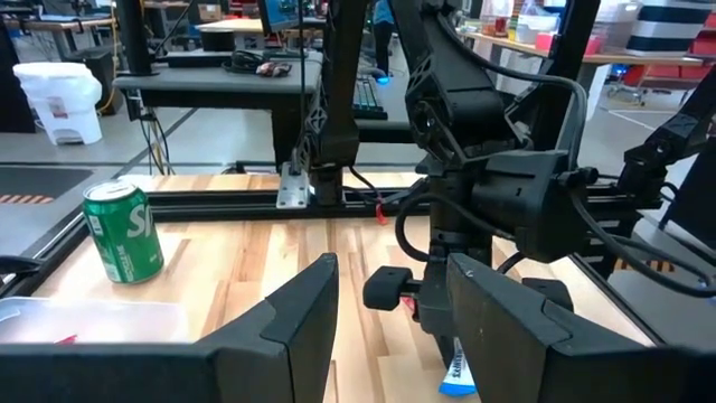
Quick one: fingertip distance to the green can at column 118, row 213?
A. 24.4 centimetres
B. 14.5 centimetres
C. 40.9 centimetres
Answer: C.
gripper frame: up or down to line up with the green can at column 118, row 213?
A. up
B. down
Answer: B.
